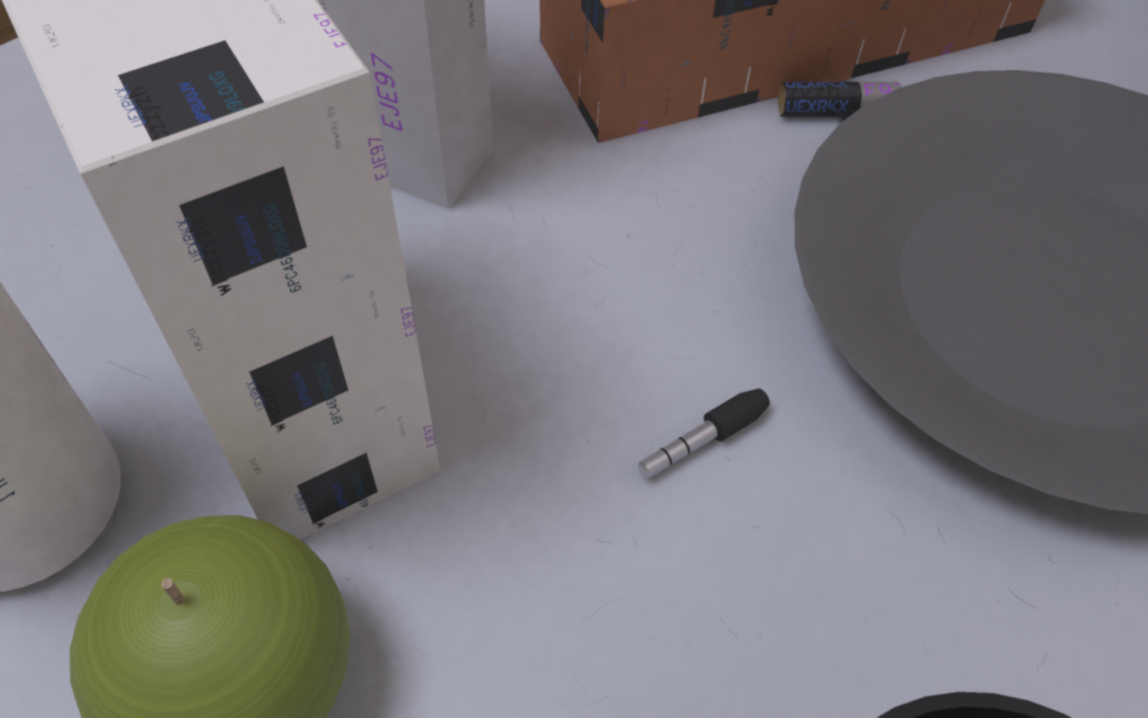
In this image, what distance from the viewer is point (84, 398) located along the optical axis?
354mm

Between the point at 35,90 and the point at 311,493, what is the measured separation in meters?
0.258

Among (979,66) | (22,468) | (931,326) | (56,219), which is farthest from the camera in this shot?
(979,66)

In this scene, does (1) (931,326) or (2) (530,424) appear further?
(1) (931,326)

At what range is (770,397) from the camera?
0.359 meters

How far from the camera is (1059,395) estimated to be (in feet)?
1.172

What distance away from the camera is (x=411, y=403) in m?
0.301

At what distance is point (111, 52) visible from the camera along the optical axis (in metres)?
0.207

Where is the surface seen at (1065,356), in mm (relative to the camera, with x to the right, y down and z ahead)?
(175, -1, 367)

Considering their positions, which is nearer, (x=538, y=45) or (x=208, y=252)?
(x=208, y=252)

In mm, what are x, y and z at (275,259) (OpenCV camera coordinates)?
(-67, -22, 230)

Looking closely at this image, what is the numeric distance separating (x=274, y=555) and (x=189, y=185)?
102 mm

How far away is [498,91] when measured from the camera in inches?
17.67

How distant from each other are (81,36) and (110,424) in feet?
0.568

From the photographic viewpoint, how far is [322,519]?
32.2 centimetres

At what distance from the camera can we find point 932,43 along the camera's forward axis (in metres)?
0.459

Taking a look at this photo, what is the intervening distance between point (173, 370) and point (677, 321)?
0.591 feet
